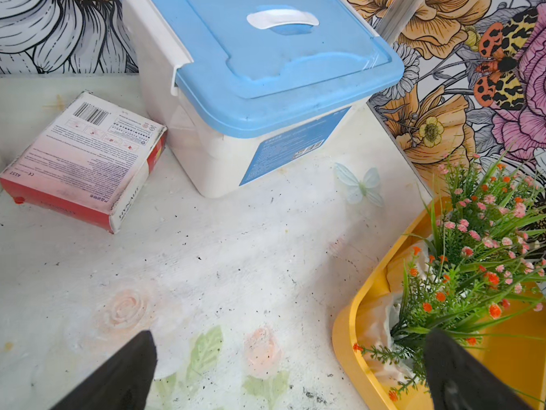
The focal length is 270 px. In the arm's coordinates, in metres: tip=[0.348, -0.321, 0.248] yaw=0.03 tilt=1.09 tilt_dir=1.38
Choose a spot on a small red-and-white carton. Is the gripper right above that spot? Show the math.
Small red-and-white carton: at (81, 171)
Where the gripper would land: (205, 369)
Gap right in the picture ≈ -0.160 m
Gap up in the picture ≈ 0.164 m
Picture right, in the arm's axes = (cos(yaw), sin(yaw)) = (cos(0.03), sin(0.03)) = (1.000, 0.030)
Picture up, in the arm's axes = (-sin(yaw), cos(yaw)) = (-0.030, 1.000)
Move = gap right × picture right + gap up × picture up = -0.160 × (1.000, 0.030) + 0.164 × (-0.030, 1.000) = (-0.165, 0.159) m
New position = tip + move = (0.348, -0.321) + (-0.165, 0.159) = (0.183, -0.162) m
Distance to move = √((-0.165)² + 0.159²) = 0.229 m
Lined up (within 0.02 m)? 0.229 ≥ 0.02, so no
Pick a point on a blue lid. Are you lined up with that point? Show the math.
Blue lid: at (287, 54)
Where the gripper would land: (205, 369)
Gap right in the picture ≈ 0.020 m
Gap up in the picture ≈ 0.272 m
Picture right, in the arm's axes = (cos(yaw), sin(yaw)) = (cos(0.03), sin(0.03)) = (1.000, 0.030)
Picture up, in the arm's axes = (-sin(yaw), cos(yaw)) = (-0.030, 1.000)
Move = gap right × picture right + gap up × picture up = 0.020 × (1.000, 0.030) + 0.272 × (-0.030, 1.000) = (0.012, 0.273) m
New position = tip + move = (0.348, -0.321) + (0.012, 0.273) = (0.360, -0.048) m
Distance to move = √(0.012² + 0.273²) = 0.273 m
Lined up (within 0.02 m)? 0.273 ≥ 0.02, so no
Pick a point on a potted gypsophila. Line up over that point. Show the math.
Potted gypsophila: at (471, 269)
Where the gripper would land: (205, 369)
Gap right in the picture ≈ 0.225 m
Gap up in the picture ≈ 0.077 m
Picture right, in the arm's axes = (cos(yaw), sin(yaw)) = (cos(0.03), sin(0.03)) = (1.000, 0.030)
Picture up, in the arm's axes = (-sin(yaw), cos(yaw)) = (-0.030, 1.000)
Move = gap right × picture right + gap up × picture up = 0.225 × (1.000, 0.030) + 0.077 × (-0.030, 1.000) = (0.223, 0.084) m
New position = tip + move = (0.348, -0.321) + (0.223, 0.084) = (0.571, -0.237) m
Distance to move = √(0.223² + 0.084²) = 0.238 m
Lined up before the move (within 0.02 m)? 0.238 ≥ 0.02, so no
